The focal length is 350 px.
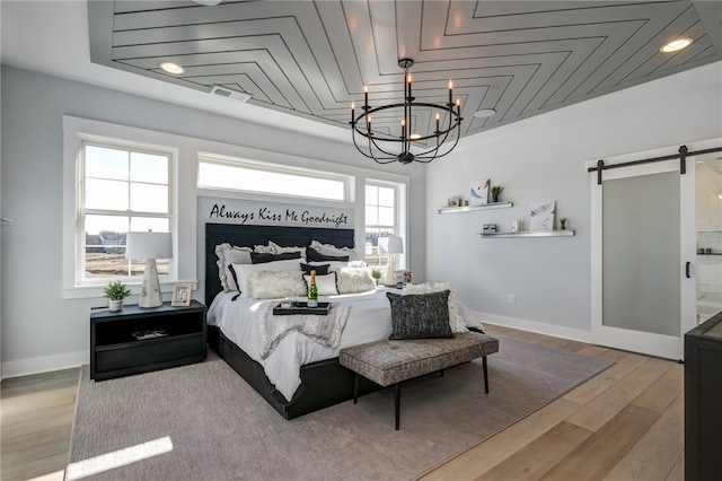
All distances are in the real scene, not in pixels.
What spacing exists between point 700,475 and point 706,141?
138 inches

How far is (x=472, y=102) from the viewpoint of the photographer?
3.72 meters

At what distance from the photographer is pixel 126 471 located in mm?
1837

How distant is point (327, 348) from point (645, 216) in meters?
3.83

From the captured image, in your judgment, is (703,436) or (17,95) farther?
(17,95)

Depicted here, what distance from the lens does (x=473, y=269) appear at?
5645 millimetres

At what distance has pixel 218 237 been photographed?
4199 mm

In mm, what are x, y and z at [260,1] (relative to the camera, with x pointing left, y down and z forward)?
(619, -1462, 2146)

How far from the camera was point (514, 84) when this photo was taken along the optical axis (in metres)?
3.30

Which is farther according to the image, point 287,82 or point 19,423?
point 287,82

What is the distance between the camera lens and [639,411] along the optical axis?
2.56 m

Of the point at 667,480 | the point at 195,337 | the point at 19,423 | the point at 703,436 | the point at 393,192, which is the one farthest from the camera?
the point at 393,192

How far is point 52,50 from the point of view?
2877 mm

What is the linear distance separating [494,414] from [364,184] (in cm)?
393

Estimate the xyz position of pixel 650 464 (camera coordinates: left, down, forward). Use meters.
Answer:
(-1.62, 1.25, 1.96)

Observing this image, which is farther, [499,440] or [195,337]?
[195,337]

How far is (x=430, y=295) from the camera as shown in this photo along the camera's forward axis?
2.94 m

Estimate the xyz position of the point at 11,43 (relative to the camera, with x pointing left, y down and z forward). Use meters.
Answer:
(2.79, -1.57, 2.80)

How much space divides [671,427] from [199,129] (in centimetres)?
506

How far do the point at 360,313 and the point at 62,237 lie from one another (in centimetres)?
295

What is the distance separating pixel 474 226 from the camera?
564cm

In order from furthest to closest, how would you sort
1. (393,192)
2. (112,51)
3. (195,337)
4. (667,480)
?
(393,192), (195,337), (112,51), (667,480)

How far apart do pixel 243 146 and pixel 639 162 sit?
464 cm
